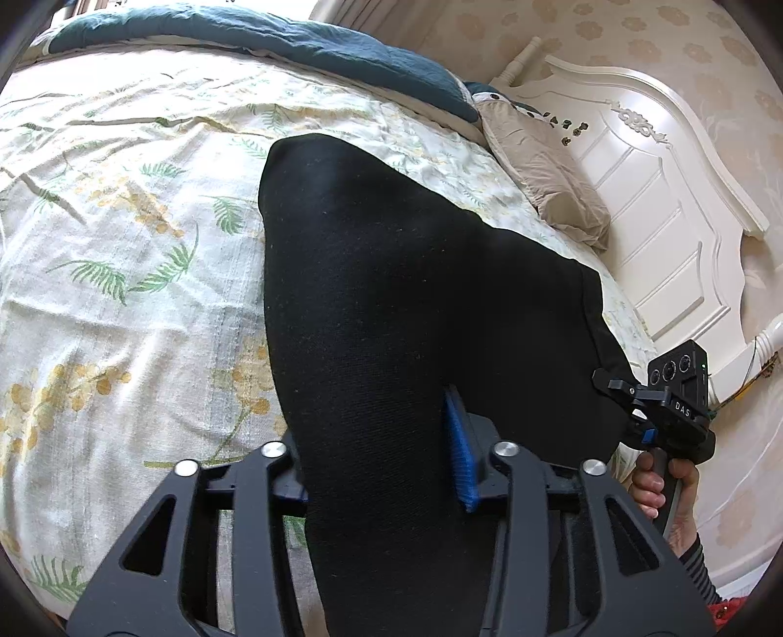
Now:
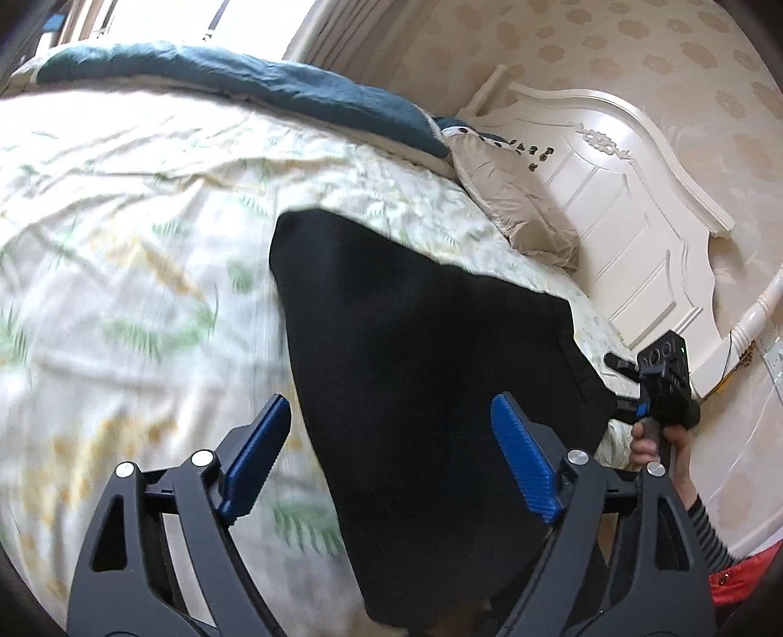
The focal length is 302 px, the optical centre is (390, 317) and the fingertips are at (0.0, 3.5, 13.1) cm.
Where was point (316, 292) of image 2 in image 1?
[303, 220]
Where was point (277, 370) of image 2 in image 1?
[251, 317]
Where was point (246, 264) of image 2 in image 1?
[237, 204]
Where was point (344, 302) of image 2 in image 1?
[335, 232]
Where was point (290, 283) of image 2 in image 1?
[274, 214]
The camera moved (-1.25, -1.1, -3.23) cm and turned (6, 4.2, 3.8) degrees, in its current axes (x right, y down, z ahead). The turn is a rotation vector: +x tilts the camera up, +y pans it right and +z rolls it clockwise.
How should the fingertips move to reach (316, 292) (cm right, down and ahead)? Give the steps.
In image 1: (303, 220)
Lens distortion: small
Without the rotation = (303, 220) rotated by (-6, -4.2, -3.8) degrees = (276, 259)
Shift in x = 276 - 316 = -40 px
Pixels from centre = 276 - 390 = -114 px
Depth = (focal length * move right - pixels from centre * move ahead) / shift = (302 * (-1.25) - (-114) * (-3.23)) / (-40) = (-377.5 - 368.22) / (-40) = -745.72 / (-40) = 18.6 cm
Right of the camera = (x - centre x) * depth / focal length = (316 - 390) * 18.6 / 302 = -4.6 cm
Down from the camera = (y - centre y) * depth / focal length = (292 - 317) * 18.6 / 302 = -1.5 cm
From the fingertips = (right, down, depth) - fingertips = (-4.6, -1.5, 18.6) - (0.0, 3.5, 13.1) = (-4.6, -5.0, 5.5) cm
Would closing now pinch that exact spot? no
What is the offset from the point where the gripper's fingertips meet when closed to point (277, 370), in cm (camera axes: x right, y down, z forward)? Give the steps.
In image 1: (251, 317)
Lens distortion: small
Without the rotation = (251, 317) rotated by (-6, -4.2, -3.8) degrees = (223, 360)
Shift in x = 223 - 277 = -54 px
Pixels from centre = 223 - 390 = -167 px
Depth = (focal length * move right - pixels from centre * move ahead) / shift = (302 * (-1.25) - (-167) * (-3.23)) / (-54) = (-377.5 - 539.41) / (-54) = -916.91 / (-54) = 17.0 cm
Right of the camera: about -6.8 cm
Down from the camera: about 3.2 cm
From the fingertips = (right, down, depth) - fingertips = (-6.8, 3.2, 17.0) - (0.0, 3.5, 13.1) = (-6.8, -0.3, 3.9) cm
Would closing now pinch that exact spot? no
